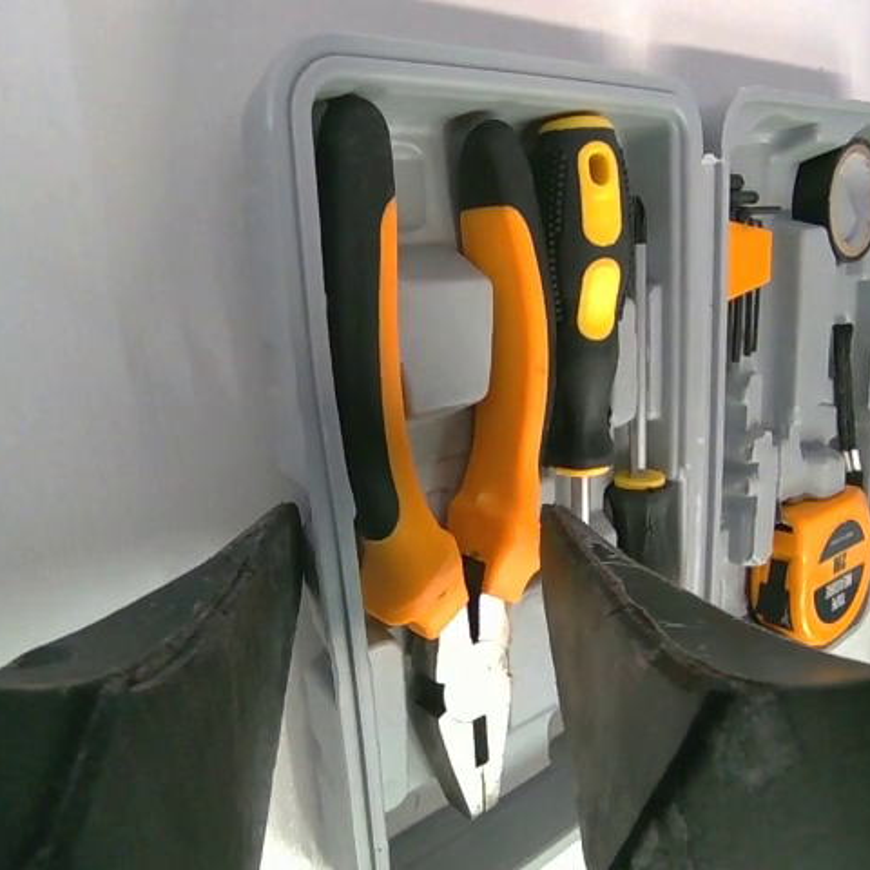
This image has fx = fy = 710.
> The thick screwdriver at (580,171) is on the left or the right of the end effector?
right
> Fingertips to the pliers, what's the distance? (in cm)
approx. 1.2 cm
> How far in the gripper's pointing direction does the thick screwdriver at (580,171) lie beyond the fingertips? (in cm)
approx. 6.1 cm
